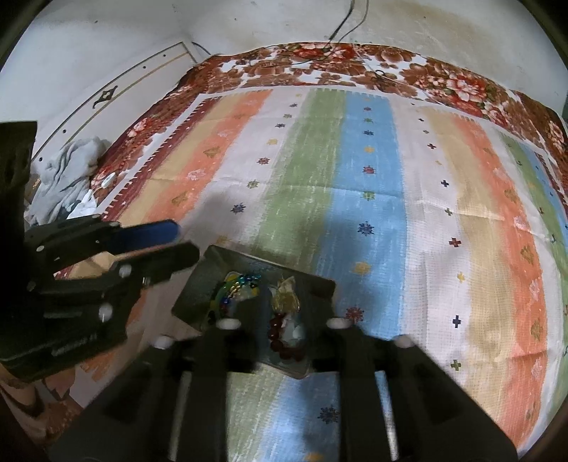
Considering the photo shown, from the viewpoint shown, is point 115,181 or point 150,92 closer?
point 115,181

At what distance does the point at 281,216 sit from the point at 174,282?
7.08 inches

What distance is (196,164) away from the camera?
0.421 m

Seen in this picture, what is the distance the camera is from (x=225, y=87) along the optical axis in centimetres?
66.7

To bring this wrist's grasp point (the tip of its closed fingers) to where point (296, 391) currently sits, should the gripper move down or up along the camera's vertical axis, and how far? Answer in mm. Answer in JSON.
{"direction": "down", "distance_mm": 129}

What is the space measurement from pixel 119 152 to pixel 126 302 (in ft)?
2.412

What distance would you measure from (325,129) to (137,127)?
69.5 cm

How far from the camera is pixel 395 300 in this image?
0.721 ft

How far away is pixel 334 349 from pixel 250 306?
0.041m

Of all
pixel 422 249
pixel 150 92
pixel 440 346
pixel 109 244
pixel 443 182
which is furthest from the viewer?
pixel 150 92

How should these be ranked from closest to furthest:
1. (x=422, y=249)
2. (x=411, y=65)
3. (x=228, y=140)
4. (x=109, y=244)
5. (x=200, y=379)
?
(x=200, y=379) → (x=109, y=244) → (x=422, y=249) → (x=228, y=140) → (x=411, y=65)

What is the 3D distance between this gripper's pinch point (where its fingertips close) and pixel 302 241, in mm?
158

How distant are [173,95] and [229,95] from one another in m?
0.348

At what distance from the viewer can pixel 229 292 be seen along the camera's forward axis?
25.2cm

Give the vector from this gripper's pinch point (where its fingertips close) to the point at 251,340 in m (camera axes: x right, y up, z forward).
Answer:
(-0.013, -0.004, -0.057)

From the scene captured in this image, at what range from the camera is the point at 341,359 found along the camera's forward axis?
0.200 feet

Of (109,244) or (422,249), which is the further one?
(422,249)

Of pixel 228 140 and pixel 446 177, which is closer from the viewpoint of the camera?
pixel 446 177

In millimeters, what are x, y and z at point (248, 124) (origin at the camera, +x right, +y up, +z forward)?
(-85, 250, 473)

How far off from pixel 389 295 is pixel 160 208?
0.397 metres

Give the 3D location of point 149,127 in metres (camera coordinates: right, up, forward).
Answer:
(-0.474, 0.361, 0.599)

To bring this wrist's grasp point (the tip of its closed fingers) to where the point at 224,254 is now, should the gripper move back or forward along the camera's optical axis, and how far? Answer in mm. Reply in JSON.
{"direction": "forward", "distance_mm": 102}

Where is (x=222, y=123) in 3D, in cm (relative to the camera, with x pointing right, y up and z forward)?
(-15.9, 27.4, 50.1)

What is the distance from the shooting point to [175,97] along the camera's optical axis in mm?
710

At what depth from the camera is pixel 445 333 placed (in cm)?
18.2

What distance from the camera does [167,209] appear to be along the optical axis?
0.356 meters

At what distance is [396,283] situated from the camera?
231mm
